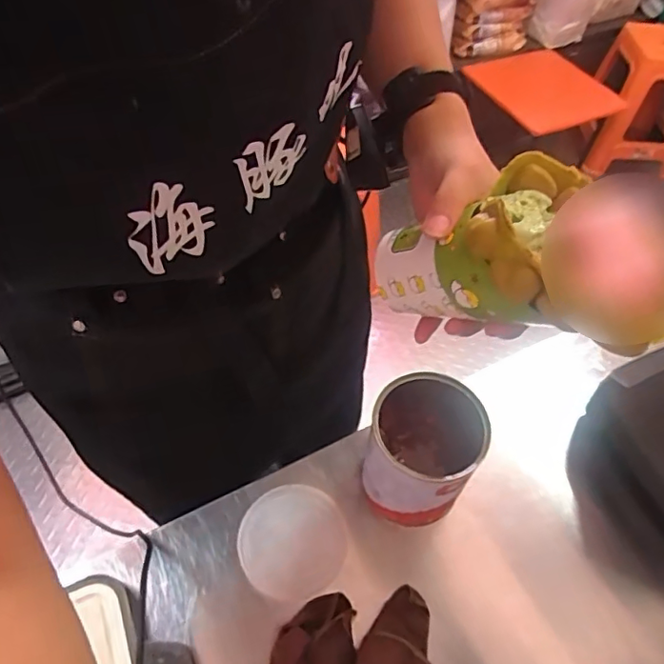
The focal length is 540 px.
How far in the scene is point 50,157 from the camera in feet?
0.72

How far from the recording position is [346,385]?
738mm

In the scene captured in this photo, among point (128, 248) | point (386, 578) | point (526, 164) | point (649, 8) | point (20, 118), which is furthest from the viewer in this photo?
point (649, 8)

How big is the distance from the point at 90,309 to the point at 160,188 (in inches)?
7.21

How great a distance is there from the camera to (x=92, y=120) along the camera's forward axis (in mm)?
218

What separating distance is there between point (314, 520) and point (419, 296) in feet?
0.97

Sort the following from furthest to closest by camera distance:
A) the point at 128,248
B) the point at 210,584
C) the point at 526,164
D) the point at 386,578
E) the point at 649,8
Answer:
the point at 649,8 > the point at 386,578 > the point at 210,584 > the point at 526,164 > the point at 128,248

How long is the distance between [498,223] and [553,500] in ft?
2.74

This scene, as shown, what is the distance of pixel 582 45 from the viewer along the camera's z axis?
199.0 centimetres

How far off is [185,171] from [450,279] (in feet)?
0.49

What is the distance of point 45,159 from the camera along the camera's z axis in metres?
0.22

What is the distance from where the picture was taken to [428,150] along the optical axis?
1.178 feet

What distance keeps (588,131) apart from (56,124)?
2317 mm

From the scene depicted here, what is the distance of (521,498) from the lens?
96.9cm

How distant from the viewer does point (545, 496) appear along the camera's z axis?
0.96 metres

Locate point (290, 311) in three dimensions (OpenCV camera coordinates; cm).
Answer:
(-3.7, -1.8, 47.6)

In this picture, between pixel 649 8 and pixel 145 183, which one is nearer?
pixel 145 183

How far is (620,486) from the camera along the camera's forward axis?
0.56 m

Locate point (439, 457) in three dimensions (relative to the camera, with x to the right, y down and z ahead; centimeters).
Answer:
(10.0, 11.7, 49.8)

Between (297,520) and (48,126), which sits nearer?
(48,126)

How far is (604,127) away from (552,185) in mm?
2007

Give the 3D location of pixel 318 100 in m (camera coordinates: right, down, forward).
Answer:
(-0.007, -0.124, 0.288)

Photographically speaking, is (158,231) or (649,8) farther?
(649,8)
